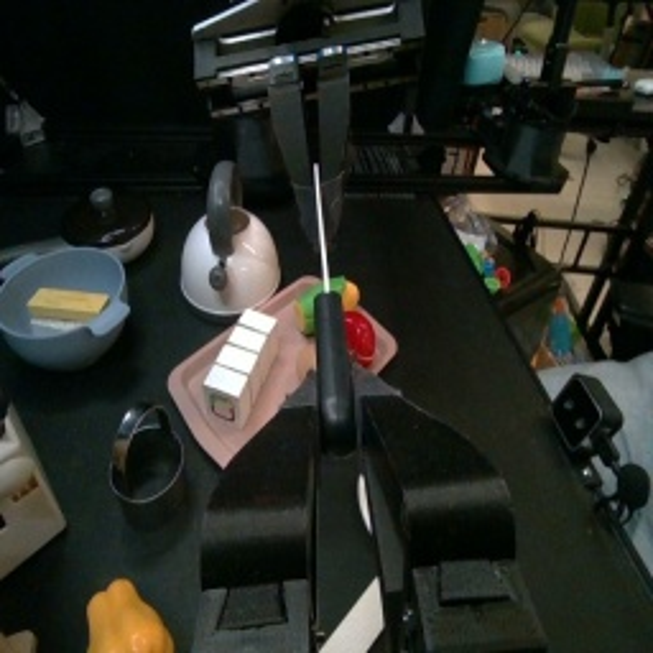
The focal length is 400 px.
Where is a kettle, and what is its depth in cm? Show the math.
Location: (230, 261)
Opposite edges: (181, 262), (261, 222)
Span in pixels = √((261 − 181)² + (262 − 222)²) = 89 px
Actual span ≈ 10.1 cm
Depth = focal length × actual span / span in pixels = 400 × 10.1 / 89 = 45.4 cm
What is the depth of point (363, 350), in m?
0.412
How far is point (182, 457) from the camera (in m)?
0.326
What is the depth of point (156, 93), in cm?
70.4
